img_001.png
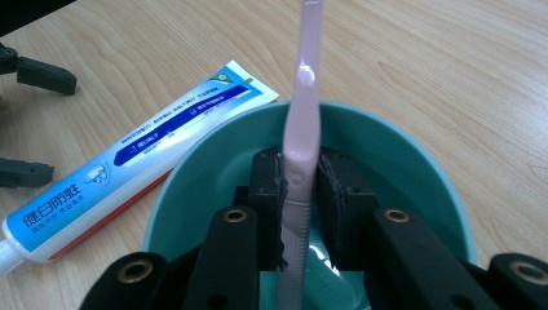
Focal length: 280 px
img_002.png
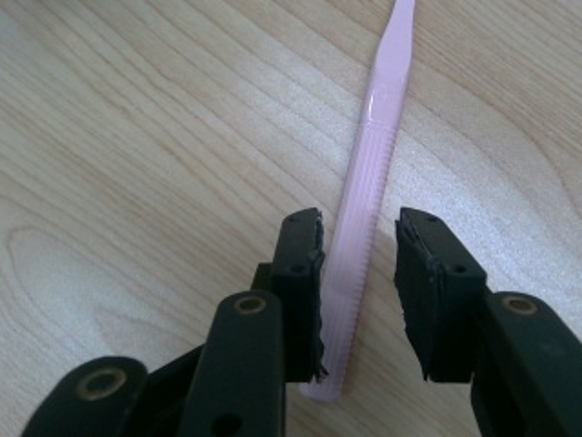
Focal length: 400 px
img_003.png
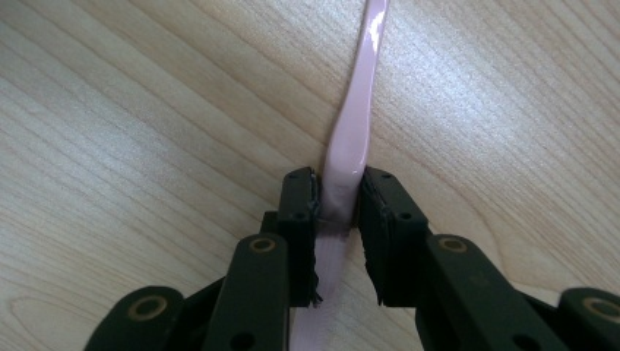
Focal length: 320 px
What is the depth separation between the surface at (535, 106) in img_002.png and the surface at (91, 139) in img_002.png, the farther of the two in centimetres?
2.4 centimeters
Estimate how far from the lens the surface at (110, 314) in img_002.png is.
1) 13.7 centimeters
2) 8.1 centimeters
1)
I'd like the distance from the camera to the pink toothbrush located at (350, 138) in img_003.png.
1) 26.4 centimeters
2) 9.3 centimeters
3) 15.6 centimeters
2)
